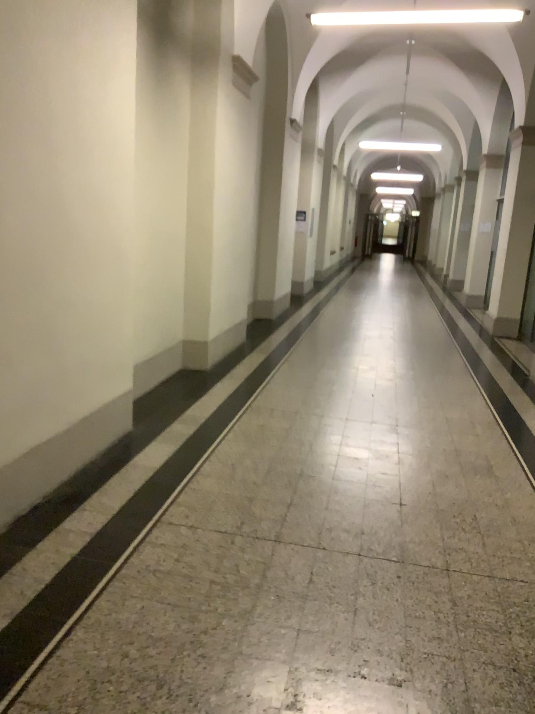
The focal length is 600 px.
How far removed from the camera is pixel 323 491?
137 inches

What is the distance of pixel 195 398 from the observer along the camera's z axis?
499cm

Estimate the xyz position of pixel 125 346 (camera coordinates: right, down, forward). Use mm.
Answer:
(-971, -23, 4102)

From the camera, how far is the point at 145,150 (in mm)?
4613

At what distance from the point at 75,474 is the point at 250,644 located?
169 cm

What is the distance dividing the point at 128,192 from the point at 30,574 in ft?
7.99

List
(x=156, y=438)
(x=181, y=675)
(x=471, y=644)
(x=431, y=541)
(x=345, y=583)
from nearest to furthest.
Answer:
(x=181, y=675) → (x=471, y=644) → (x=345, y=583) → (x=431, y=541) → (x=156, y=438)

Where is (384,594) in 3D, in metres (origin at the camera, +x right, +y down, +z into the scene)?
(0.50, 1.04, 2.53)

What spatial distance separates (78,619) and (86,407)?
1.51m

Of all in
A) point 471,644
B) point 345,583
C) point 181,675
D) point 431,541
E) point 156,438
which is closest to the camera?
point 181,675

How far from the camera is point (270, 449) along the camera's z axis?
160 inches

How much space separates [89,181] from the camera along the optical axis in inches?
130

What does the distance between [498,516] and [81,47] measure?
11.0 feet

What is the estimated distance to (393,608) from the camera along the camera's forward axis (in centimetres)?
244

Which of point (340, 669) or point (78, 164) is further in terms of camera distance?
point (78, 164)

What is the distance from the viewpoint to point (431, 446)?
428 centimetres

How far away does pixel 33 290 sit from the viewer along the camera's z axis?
2871 millimetres

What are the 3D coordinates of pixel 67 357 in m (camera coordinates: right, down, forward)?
(-1.09, 0.04, 3.25)

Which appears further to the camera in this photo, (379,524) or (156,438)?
(156,438)

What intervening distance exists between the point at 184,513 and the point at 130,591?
71 centimetres

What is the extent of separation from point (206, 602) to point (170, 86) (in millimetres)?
3992

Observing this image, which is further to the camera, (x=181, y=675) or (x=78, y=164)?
(x=78, y=164)

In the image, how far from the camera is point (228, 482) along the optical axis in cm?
352
